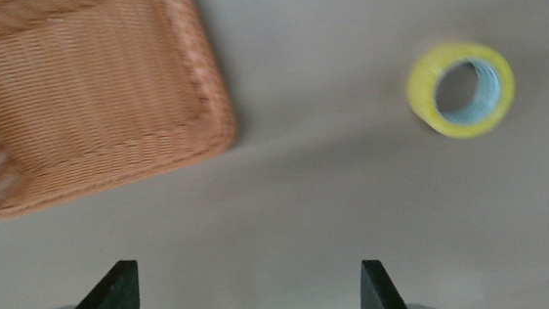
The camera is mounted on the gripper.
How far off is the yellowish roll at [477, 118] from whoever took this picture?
Roughly 463 millimeters from the viewpoint.
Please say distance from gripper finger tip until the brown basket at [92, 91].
Roughly 401 millimeters.
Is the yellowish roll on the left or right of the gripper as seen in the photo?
Right.
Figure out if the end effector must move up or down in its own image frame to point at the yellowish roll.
Up, in the camera frame.
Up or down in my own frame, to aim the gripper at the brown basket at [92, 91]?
Go up.
